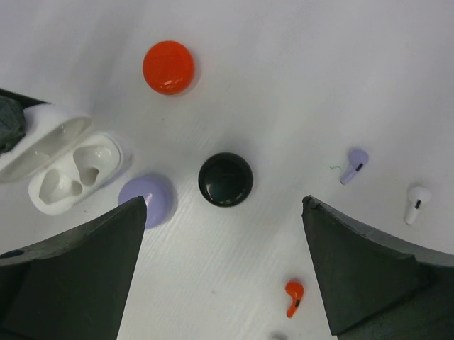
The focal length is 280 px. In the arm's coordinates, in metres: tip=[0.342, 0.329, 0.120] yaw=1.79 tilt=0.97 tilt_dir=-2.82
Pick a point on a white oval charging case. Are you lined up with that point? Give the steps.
White oval charging case: pixel (68, 164)
Going straight down, the gripper lands at: (239, 198)
Offset right in the picture: about -0.055 m
Offset up in the picture: about 0.016 m
Picture right, in the arm's axes = (cos(yaw), sin(yaw)) = (cos(1.79), sin(1.79)) = (-0.217, 0.976)
Picture up, in the arm's axes = (-sin(yaw), cos(yaw)) = (-0.976, -0.217)
Move = offset right * picture right + offset up * picture up = -0.055 * (-0.217, 0.976) + 0.016 * (-0.976, -0.217) = (-0.004, -0.057) m
Target = tip + move = (0.342, 0.329) + (-0.004, -0.057) = (0.338, 0.272) m
Distance to move = sqrt((-0.004)^2 + (-0.057)^2) = 0.057 m
Lined up (within 0.02 m)? 0.057 >= 0.02, so no
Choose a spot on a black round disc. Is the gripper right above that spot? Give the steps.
Black round disc: pixel (225, 178)
Going straight down, the gripper lands at: (239, 198)
Offset right in the picture: about -0.012 m
Offset up in the picture: about 0.017 m
Picture right, in the arm's axes = (cos(yaw), sin(yaw)) = (cos(1.79), sin(1.79)) = (-0.217, 0.976)
Picture up, in the arm's axes = (-sin(yaw), cos(yaw)) = (-0.976, -0.217)
Move = offset right * picture right + offset up * picture up = -0.012 * (-0.217, 0.976) + 0.017 * (-0.976, -0.217) = (-0.014, -0.015) m
Target = tip + move = (0.342, 0.329) + (-0.014, -0.015) = (0.328, 0.314) m
Distance to move = sqrt((-0.014)^2 + (-0.015)^2) = 0.021 m
Lined up (within 0.02 m)? 0.021 >= 0.02, so no
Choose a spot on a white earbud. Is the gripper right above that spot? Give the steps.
White earbud: pixel (420, 195)
Going straight down, the gripper lands at: (239, 198)
Offset right in the picture: about 0.152 m
Offset up in the picture: about 0.002 m
Picture right, in the arm's axes = (cos(yaw), sin(yaw)) = (cos(1.79), sin(1.79)) = (-0.217, 0.976)
Picture up, in the arm's axes = (-sin(yaw), cos(yaw)) = (-0.976, -0.217)
Move = offset right * picture right + offset up * picture up = 0.152 * (-0.217, 0.976) + 0.002 * (-0.976, -0.217) = (-0.035, 0.148) m
Target = tip + move = (0.342, 0.329) + (-0.035, 0.148) = (0.307, 0.477) m
Distance to move = sqrt((-0.035)^2 + 0.148^2) = 0.152 m
Lined up (within 0.02 m)? 0.152 >= 0.02, so no
